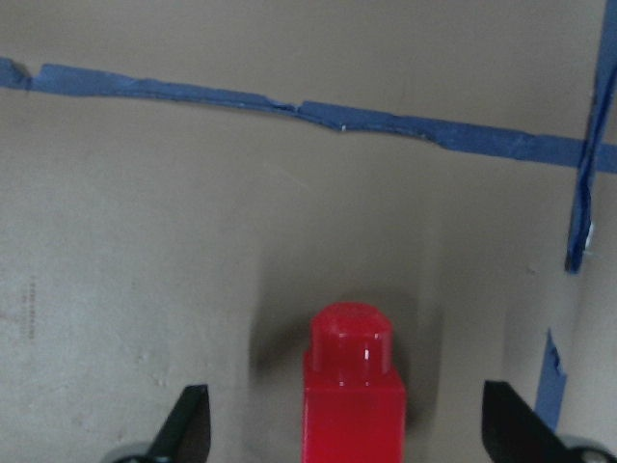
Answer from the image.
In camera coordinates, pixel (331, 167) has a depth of six inches.
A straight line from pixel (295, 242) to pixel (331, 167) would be one inch long.
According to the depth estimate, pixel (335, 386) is five inches from the camera.
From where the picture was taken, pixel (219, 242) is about six inches away.
